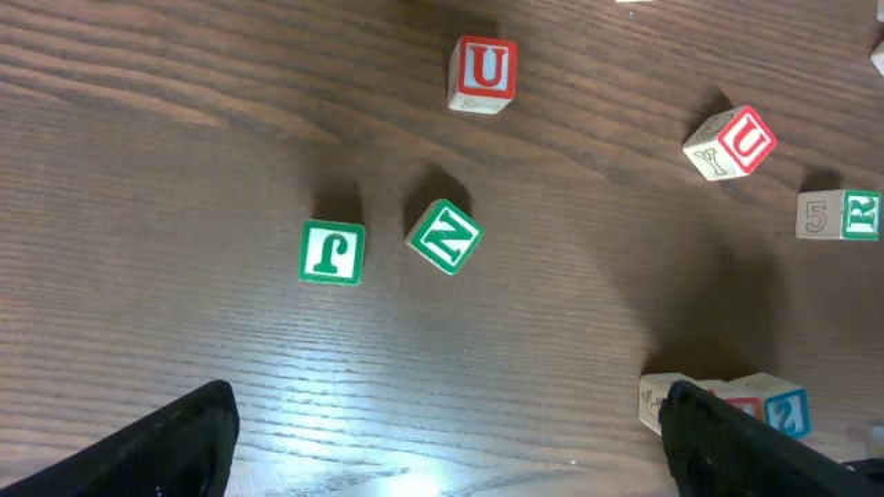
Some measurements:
**Question:** For the next grasp on the cube at [333, 240], shift left or shift right?
**Answer:** left

**Question:** How far does the hand have to reach forward to get level with the cube at [333, 240]? (Unit: inches) Digits only.
**Answer:** 5.1

**Question:** Is the block at [732, 142] beyond where the jaws end up after a 13 inches advance along their pointing direction?
**Answer:** No.

**Question:** What lateral offset separates the block at [732, 142] from the gripper's fingertips? (Unit: inches) Digits only. Count right as positive.
**Answer:** 6.5

